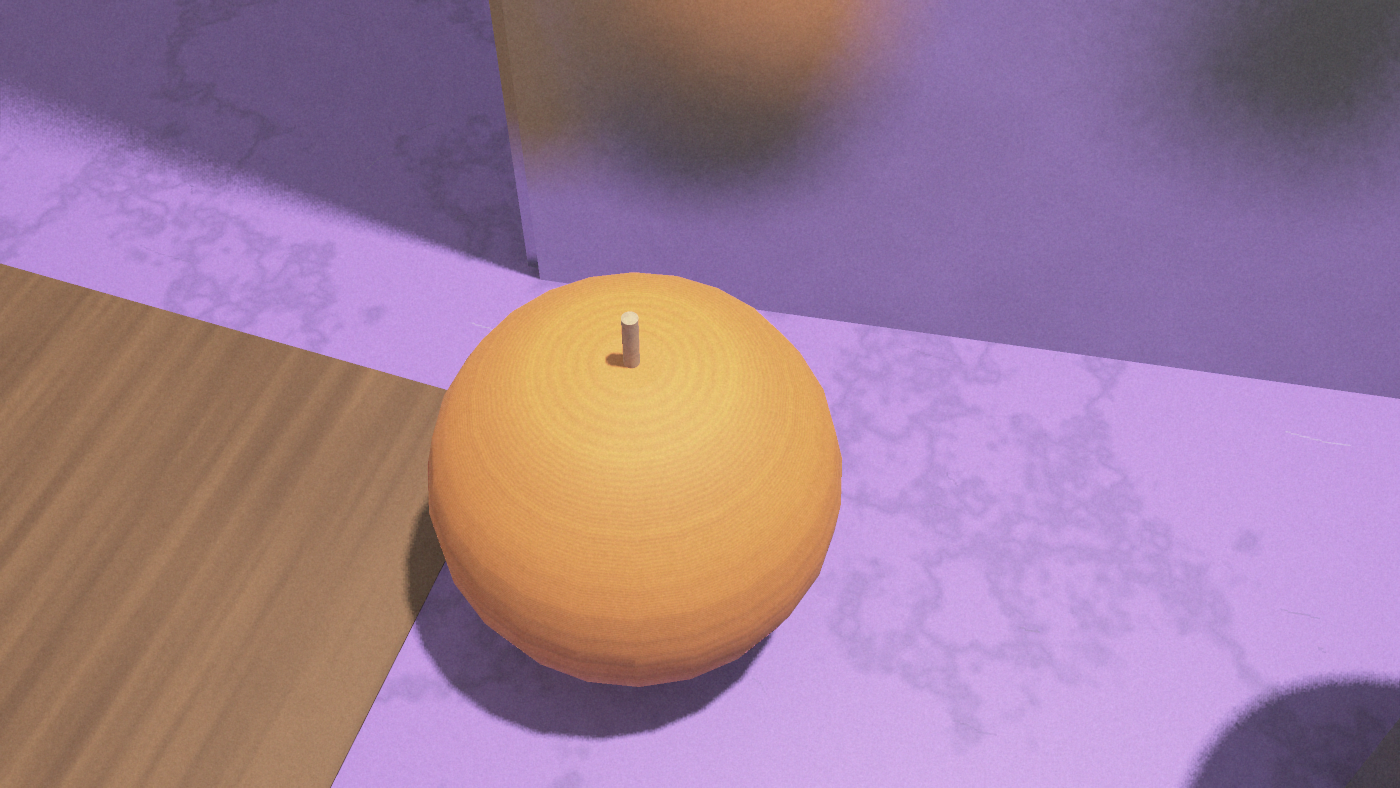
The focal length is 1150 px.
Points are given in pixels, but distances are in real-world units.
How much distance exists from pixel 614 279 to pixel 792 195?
0.058 metres

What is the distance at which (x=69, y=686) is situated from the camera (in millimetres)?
207

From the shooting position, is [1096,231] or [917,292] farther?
[917,292]

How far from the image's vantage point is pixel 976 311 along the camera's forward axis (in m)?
0.251

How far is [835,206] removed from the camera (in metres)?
0.233

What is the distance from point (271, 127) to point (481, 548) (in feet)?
0.559

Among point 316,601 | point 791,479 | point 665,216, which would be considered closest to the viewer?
point 791,479

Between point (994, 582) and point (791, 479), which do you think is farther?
point (994, 582)

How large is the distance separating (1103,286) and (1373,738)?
9.7 cm

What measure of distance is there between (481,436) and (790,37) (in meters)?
0.089

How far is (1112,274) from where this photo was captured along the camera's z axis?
0.771 feet

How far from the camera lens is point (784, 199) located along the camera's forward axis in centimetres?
23.3

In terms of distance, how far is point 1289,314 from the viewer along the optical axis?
23.6cm

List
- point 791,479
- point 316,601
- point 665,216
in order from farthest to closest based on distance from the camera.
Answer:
point 665,216, point 316,601, point 791,479

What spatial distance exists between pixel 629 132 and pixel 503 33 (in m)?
0.030

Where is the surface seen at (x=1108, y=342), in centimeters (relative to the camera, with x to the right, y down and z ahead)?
(8.9, -1.1, 25.2)

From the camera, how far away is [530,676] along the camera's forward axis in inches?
8.27

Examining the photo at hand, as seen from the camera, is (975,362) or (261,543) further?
(975,362)

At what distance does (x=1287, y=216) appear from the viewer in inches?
8.49

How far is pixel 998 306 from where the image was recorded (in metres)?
0.248

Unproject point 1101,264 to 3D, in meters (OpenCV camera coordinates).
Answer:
(0.081, -0.026, 0.233)

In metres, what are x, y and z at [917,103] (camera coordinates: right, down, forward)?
(0.039, -0.053, 0.209)

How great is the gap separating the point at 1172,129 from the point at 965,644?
3.95 inches
